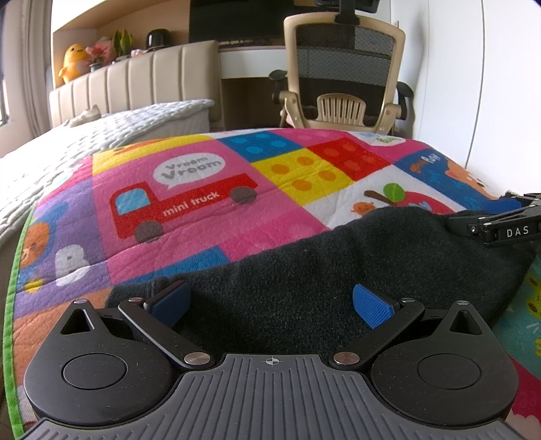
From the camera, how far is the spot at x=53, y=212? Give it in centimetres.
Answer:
Looks like 21.2 centimetres.
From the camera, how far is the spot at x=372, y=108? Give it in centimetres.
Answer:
Looks like 89.8 centimetres.
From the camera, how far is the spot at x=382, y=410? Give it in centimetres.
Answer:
Looks like 4.1 centimetres.
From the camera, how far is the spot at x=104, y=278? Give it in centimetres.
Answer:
Looks like 16.7 centimetres.
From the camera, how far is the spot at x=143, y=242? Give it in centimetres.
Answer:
Looks like 20.1 centimetres.
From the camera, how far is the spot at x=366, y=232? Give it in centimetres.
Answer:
Looks like 18.2 centimetres.
